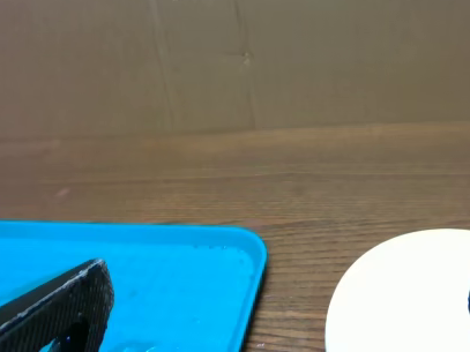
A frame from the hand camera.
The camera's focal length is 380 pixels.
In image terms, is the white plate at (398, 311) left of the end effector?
nope
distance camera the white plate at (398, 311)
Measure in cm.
I'd estimate 29.1 centimetres.
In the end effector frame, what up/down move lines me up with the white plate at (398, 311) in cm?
Offset is 17.0 centimetres down.
